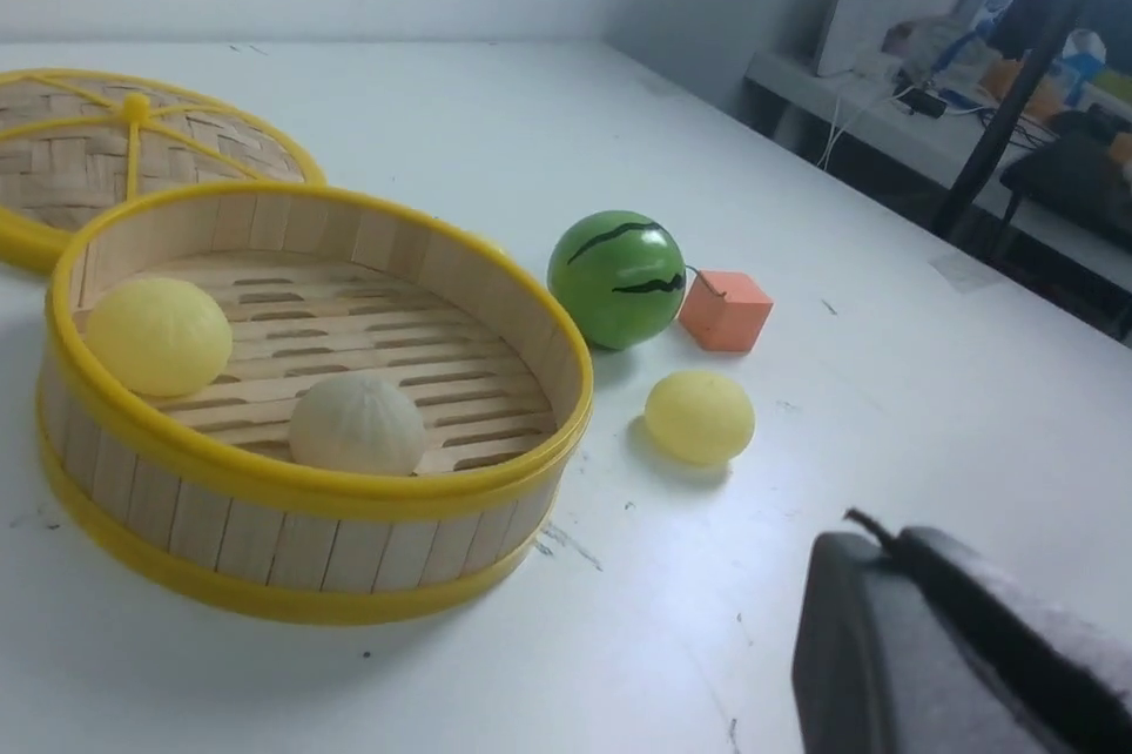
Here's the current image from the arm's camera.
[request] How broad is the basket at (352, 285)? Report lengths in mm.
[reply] Around 198 mm, I'd say.
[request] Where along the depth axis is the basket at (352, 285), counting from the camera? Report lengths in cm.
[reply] Roughly 51.5 cm.
